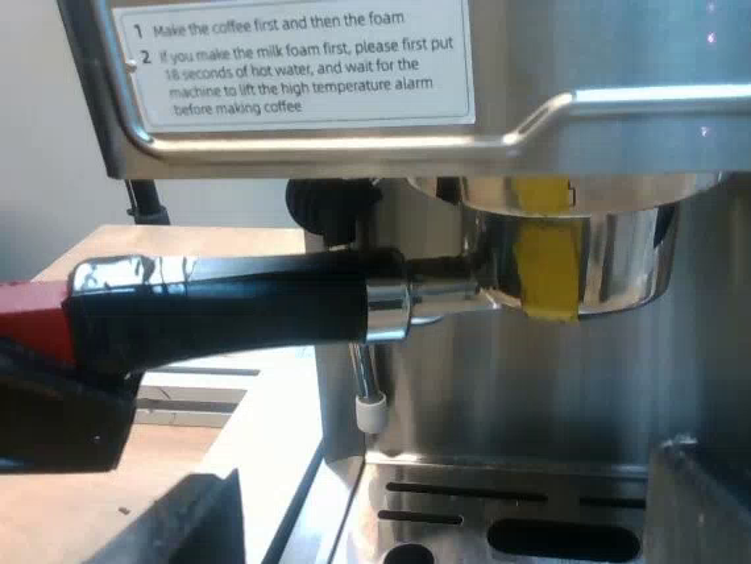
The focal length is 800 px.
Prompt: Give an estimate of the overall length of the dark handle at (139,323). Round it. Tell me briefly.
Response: About 7 centimetres.

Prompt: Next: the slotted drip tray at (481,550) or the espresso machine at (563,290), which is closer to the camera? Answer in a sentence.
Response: That's the espresso machine.

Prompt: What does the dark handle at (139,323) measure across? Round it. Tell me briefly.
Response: 3 centimetres or so.

